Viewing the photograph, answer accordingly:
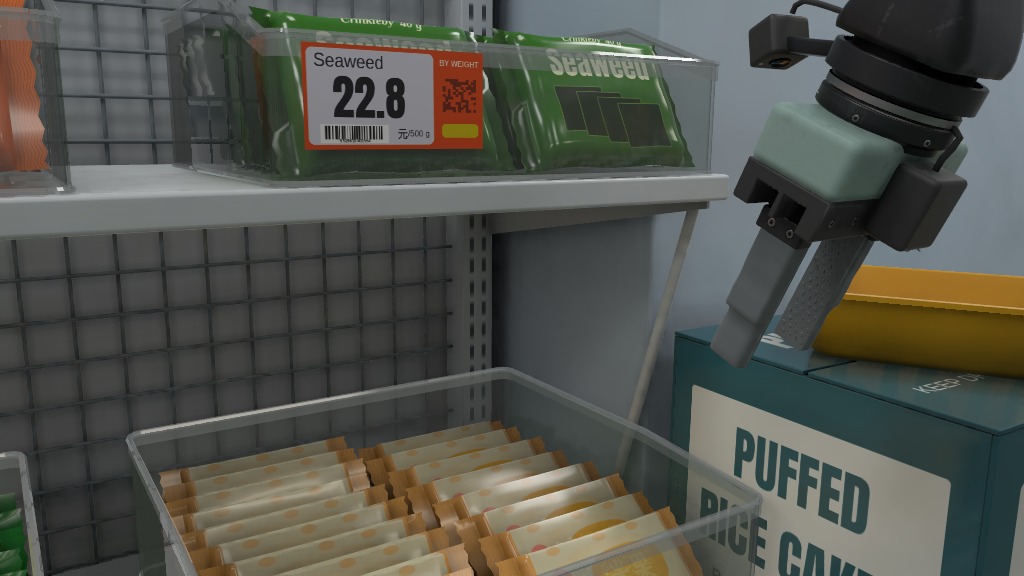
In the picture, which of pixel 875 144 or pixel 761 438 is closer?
pixel 875 144

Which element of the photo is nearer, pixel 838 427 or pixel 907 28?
pixel 907 28

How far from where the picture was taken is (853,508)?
57.8 centimetres

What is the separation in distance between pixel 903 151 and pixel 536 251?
56.8 centimetres

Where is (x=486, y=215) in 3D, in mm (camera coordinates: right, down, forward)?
(-29, -83, 931)

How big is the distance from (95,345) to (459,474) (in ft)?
1.220

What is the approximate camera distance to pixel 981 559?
1.646 feet

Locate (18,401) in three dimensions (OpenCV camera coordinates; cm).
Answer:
(-45.8, 10.5, 75.1)

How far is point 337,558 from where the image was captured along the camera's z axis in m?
0.588

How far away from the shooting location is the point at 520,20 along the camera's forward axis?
889 mm

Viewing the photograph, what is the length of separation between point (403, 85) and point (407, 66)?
1.1 cm

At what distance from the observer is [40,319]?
2.461 ft

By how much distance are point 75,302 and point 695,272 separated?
590mm

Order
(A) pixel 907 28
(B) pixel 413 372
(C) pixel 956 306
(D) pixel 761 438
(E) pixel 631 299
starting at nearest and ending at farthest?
1. (A) pixel 907 28
2. (C) pixel 956 306
3. (D) pixel 761 438
4. (E) pixel 631 299
5. (B) pixel 413 372

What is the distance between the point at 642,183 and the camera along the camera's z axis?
1.917ft

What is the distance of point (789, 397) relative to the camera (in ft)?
2.028

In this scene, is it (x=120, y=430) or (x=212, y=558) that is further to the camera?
(x=120, y=430)

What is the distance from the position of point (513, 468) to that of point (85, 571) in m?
0.406

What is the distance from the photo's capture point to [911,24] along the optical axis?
334 millimetres

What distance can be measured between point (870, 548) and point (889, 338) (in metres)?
0.154

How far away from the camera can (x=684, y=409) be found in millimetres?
720

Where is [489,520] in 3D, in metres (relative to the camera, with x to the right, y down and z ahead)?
(-0.019, 0.194, 0.676)

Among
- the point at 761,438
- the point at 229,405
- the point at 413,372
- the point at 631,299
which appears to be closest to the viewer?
the point at 761,438
